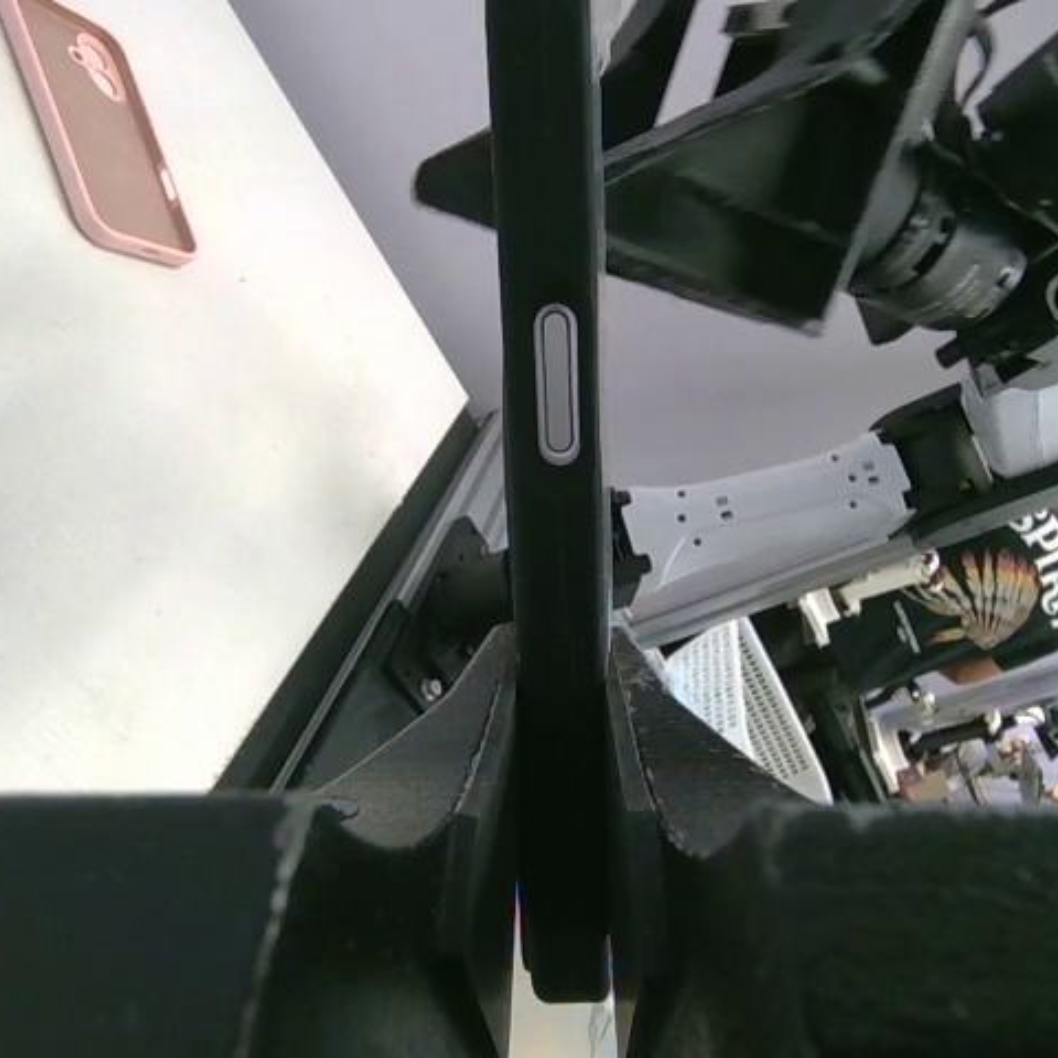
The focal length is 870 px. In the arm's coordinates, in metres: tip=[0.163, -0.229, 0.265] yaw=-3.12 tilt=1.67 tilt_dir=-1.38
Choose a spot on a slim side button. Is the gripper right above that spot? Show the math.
Slim side button: at (556, 325)
Spot straight below the gripper: left of the picture
Gap right in the picture ≈ -0.054 m, ignoring height (the point only appears right of the landing spot because of the viewpoint)
Gap up in the picture ≈ -0.006 m
Picture right, in the arm's axes = (cos(yaw), sin(yaw)) = (cos(-3.12), sin(-3.12)) = (-1.000, -0.022)
Picture up, in the arm's axes = (-sin(yaw), cos(yaw)) = (0.022, -1.000)
Move = gap right × picture right + gap up × picture up = -0.054 × (-1.000, -0.022) + (-0.006) × (0.022, -1.000) = (0.054, 0.007) m
New position = tip + move = (0.163, -0.229) + (0.054, 0.007) = (0.217, -0.222) m
Distance to move = √(0.054² + 0.007²) = 0.054 m
Lined up (within 0.02 m)? 0.054 ≥ 0.02, so no
